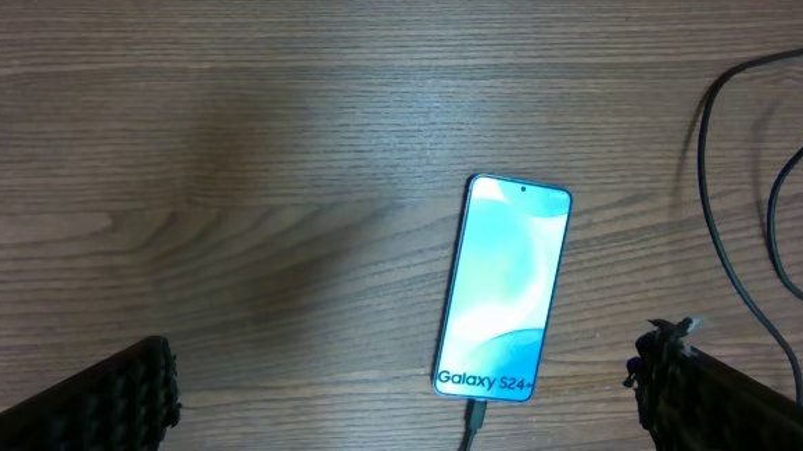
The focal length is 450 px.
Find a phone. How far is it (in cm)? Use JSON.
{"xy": [517, 210], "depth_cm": 31.0}
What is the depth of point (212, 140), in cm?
28.7
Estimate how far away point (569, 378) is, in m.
0.34
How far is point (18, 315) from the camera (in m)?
0.28
